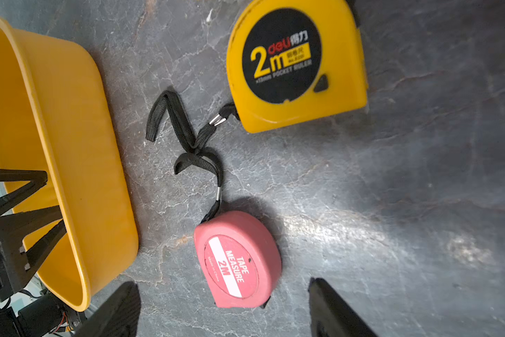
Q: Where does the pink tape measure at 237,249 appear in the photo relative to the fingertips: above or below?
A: Above.
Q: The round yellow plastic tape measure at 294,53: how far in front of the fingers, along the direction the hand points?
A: Approx. 4.4 cm.
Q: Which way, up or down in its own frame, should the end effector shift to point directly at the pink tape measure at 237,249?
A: Down.
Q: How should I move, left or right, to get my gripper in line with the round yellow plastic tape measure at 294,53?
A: Right.
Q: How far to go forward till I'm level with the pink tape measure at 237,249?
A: Approx. 4.9 cm.
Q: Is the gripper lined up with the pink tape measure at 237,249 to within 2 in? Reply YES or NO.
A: YES.
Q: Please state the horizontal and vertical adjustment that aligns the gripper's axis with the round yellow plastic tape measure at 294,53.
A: Right 2.9 cm / up 8.3 cm.
